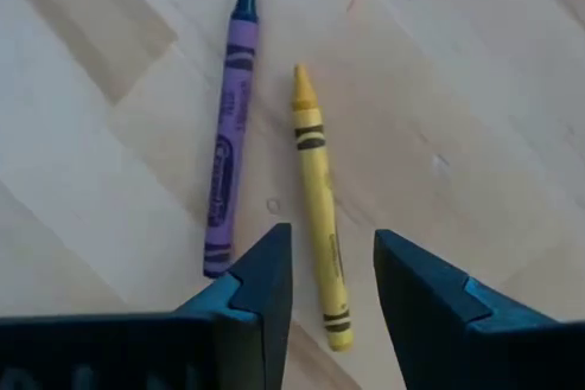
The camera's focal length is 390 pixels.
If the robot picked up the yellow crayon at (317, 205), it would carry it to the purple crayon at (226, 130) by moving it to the left in the frame.
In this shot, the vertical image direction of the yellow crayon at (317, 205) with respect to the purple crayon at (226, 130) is down.
